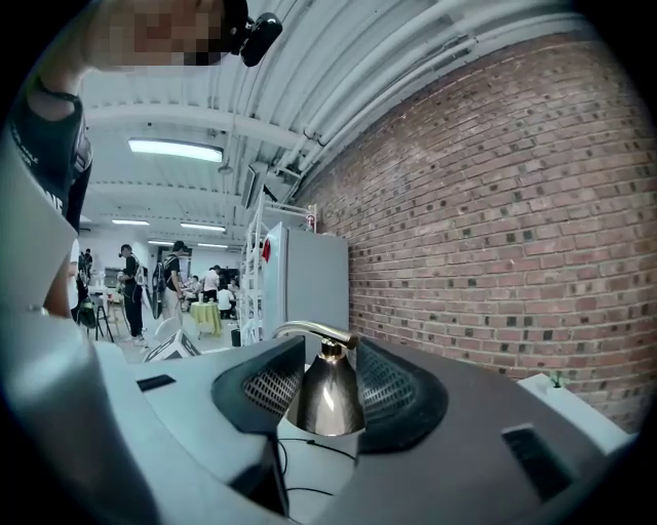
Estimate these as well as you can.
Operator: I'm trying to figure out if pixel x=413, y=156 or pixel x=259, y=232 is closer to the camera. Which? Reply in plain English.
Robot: Pixel x=413, y=156 is nearer.
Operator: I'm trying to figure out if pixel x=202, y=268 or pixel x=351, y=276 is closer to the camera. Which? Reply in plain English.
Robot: Pixel x=351, y=276 is nearer.
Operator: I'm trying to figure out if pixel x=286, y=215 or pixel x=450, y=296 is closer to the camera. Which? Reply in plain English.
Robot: Pixel x=450, y=296 is nearer.
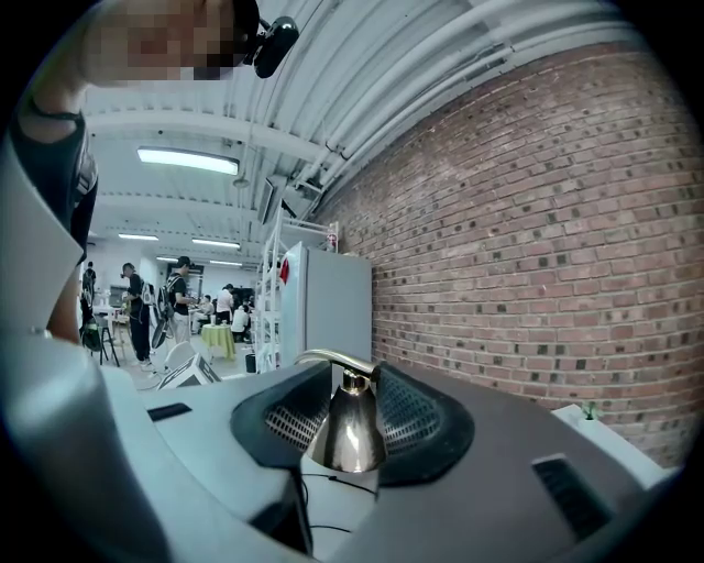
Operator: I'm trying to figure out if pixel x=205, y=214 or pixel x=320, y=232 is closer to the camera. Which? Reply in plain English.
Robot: Pixel x=320, y=232 is nearer.
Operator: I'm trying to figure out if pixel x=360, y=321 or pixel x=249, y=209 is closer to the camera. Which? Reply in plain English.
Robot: Pixel x=360, y=321 is nearer.
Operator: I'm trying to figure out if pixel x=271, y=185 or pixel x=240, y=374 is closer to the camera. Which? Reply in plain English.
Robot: Pixel x=271, y=185 is nearer.
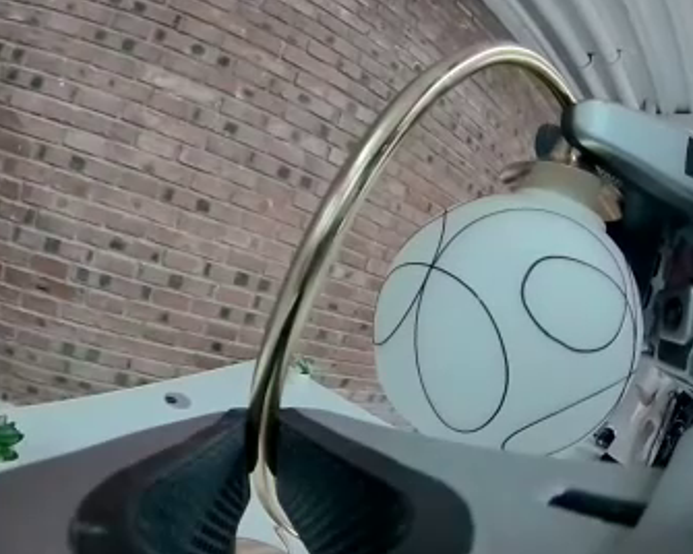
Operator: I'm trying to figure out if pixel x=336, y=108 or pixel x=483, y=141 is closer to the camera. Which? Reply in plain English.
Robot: Pixel x=336, y=108 is nearer.
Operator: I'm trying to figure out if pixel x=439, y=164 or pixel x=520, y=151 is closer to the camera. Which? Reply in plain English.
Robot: Pixel x=439, y=164 is nearer.
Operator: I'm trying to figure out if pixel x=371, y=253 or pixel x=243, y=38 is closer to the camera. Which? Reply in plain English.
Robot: Pixel x=243, y=38 is nearer.
